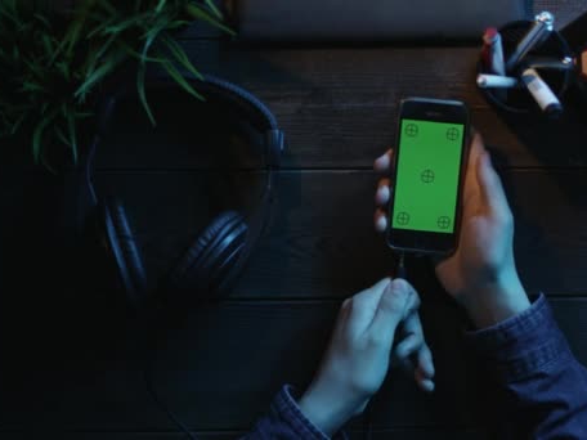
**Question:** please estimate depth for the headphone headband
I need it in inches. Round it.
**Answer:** 29

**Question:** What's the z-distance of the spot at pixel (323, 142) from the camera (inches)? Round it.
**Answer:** 31

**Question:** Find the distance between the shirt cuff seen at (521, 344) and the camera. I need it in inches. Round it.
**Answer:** 27

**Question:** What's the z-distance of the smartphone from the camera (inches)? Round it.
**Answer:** 29

